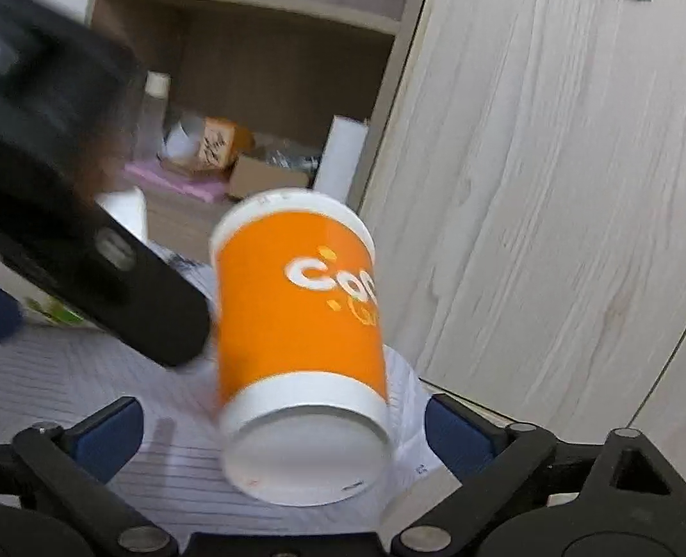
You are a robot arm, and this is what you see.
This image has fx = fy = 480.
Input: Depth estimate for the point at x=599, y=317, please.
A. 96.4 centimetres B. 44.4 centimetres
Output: B.
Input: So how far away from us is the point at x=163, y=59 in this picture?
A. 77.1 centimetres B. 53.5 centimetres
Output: A.
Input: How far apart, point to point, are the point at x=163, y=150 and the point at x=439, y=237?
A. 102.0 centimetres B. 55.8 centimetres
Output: B.
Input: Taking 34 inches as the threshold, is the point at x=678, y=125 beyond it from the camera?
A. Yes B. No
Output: B.
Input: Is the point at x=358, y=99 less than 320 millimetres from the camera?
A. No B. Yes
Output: A.
